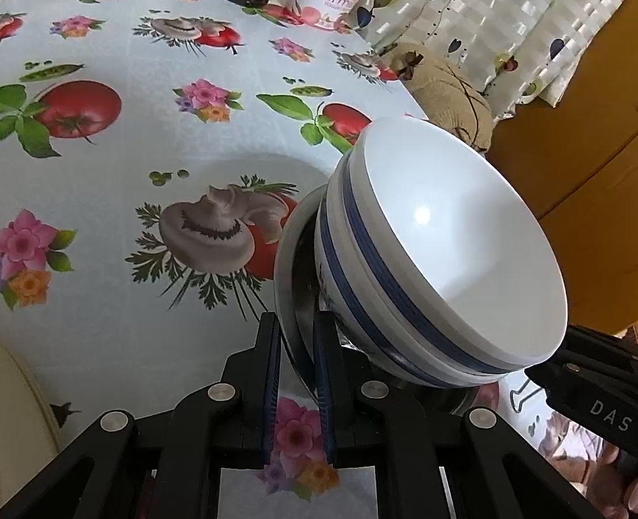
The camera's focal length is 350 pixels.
(1) The spot at (404, 421): more than 4 centimeters from the lens or not?
A) Yes B) No
Solution: A)
(2) Tell me how far into the scene the spot at (336, 0) sits, measured from the camera.
A) 19.0 centimeters B) 38.5 centimeters
Solution: B)
(3) The spot at (568, 297) is how far from the camera?
A) 81.8 centimeters B) 133.2 centimeters
Solution: A)
(4) camera to the spot at (256, 257) distance pls
A) 20.3 centimeters B) 71.6 centimeters C) 38.1 centimeters D) 134.6 centimeters
Solution: A)
